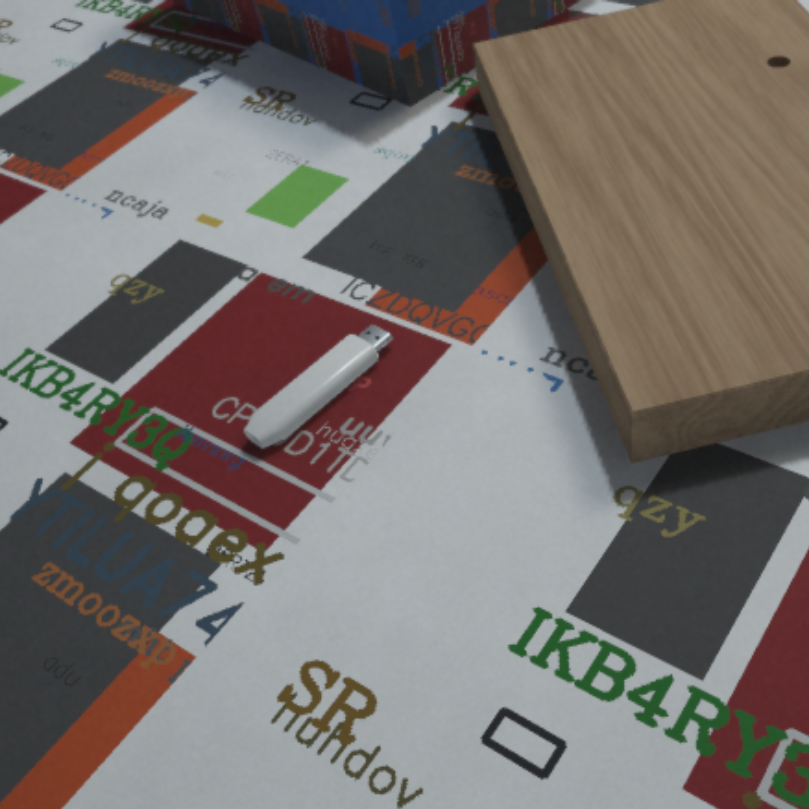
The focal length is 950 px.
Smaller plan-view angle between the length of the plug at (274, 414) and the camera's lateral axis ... 46 degrees
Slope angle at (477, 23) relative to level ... 90 degrees
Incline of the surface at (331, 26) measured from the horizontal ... 90 degrees
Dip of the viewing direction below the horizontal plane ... 46 degrees
